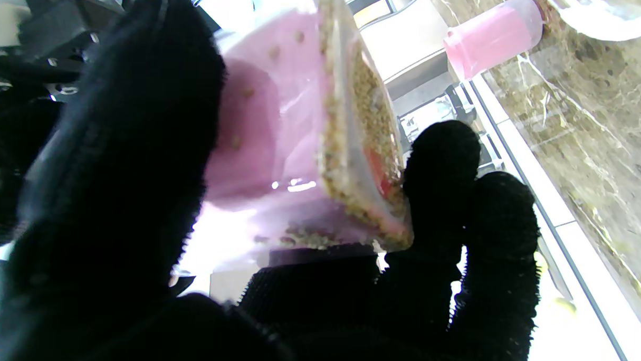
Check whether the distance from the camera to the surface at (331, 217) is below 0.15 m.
yes
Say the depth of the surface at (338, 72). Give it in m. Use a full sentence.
From the viewpoint of this photo, the surface at (338, 72) is 0.072 m away.
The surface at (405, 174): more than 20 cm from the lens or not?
no
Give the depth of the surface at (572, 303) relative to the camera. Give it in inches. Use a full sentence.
The distance between the lens and the surface at (572, 303) is 18.0 in.
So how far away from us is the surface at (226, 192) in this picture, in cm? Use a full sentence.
The surface at (226, 192) sits 7.6 cm from the camera.
